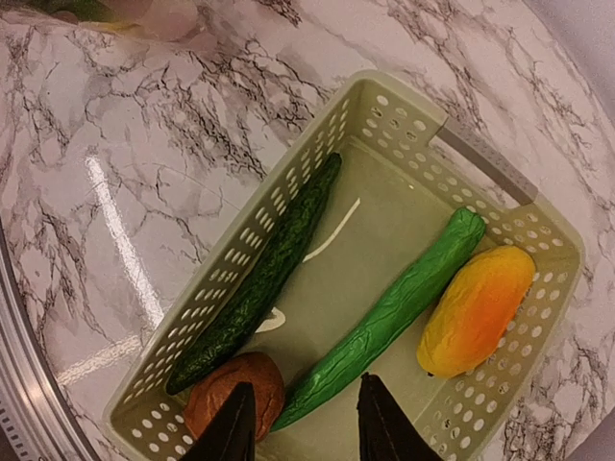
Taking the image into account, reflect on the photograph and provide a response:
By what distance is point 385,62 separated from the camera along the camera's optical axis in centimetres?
28.3

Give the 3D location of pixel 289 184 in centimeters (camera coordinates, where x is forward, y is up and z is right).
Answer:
(21.0, 2.8, -0.6)

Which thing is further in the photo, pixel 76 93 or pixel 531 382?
pixel 76 93

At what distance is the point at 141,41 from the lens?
0.290m

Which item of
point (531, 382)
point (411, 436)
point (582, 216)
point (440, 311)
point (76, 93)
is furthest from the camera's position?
point (76, 93)

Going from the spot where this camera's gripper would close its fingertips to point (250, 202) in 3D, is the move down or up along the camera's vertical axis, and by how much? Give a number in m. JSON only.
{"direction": "up", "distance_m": 0.066}

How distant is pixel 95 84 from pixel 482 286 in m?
0.402

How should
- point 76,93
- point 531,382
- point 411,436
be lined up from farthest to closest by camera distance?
1. point 76,93
2. point 531,382
3. point 411,436

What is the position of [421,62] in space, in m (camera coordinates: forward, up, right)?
(0.284, 0.163, 0.120)

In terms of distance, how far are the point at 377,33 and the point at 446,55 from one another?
7.5cm

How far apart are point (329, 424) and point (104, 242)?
0.808 feet

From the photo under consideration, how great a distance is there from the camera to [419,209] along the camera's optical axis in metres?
0.260

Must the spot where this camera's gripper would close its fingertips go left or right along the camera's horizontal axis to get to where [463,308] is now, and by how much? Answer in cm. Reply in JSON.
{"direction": "right", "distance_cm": 11.2}

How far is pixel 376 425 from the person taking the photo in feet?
0.253

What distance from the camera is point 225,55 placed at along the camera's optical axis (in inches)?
11.23

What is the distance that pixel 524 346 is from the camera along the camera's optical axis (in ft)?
0.601

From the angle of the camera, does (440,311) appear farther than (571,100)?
No

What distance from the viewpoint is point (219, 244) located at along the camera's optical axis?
0.574 ft

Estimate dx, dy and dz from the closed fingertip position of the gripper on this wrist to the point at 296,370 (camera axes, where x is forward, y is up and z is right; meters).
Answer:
(0.148, -0.058, -0.004)

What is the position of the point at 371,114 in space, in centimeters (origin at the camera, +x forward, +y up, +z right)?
(22.5, 8.1, 5.1)

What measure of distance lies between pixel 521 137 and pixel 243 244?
0.934 feet

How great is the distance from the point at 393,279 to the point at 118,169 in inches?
10.13

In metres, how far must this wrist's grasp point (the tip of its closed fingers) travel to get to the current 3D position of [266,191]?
0.114

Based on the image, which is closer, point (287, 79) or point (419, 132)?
point (419, 132)

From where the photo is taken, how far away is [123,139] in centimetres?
27.3

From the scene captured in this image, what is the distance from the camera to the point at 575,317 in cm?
24.7

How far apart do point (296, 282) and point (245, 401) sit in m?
0.170
